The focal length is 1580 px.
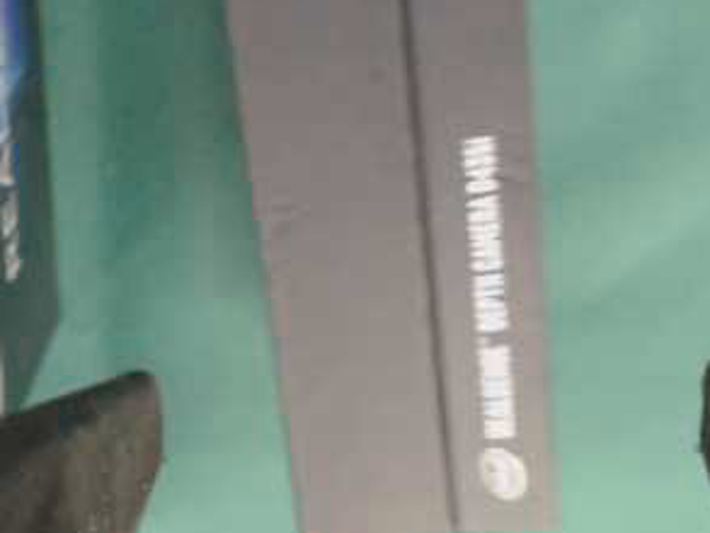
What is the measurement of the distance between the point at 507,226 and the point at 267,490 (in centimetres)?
14.2

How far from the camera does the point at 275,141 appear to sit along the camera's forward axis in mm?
285

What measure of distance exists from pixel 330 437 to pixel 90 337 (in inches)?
4.15

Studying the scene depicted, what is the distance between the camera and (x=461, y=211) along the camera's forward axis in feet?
0.94

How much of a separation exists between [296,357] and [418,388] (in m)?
0.02

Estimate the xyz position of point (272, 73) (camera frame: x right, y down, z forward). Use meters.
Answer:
(-0.014, -0.034, 0.280)

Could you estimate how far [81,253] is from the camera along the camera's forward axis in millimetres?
385

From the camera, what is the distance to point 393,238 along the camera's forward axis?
291mm

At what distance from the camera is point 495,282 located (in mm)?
293

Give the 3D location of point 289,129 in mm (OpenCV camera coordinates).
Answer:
(-12, -24, 284)

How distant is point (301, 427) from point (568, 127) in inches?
4.29

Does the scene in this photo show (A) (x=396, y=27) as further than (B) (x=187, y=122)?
No

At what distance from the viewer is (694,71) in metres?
0.36

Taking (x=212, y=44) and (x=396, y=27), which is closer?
(x=396, y=27)

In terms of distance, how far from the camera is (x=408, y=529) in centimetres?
31.5

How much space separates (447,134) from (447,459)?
0.217 ft

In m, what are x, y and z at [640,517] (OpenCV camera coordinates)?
(0.075, 0.066, 0.407)

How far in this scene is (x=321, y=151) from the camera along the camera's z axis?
28.5 cm

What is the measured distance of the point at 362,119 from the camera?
283mm

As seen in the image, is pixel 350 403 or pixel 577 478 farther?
pixel 577 478

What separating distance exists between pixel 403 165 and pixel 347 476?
65 mm
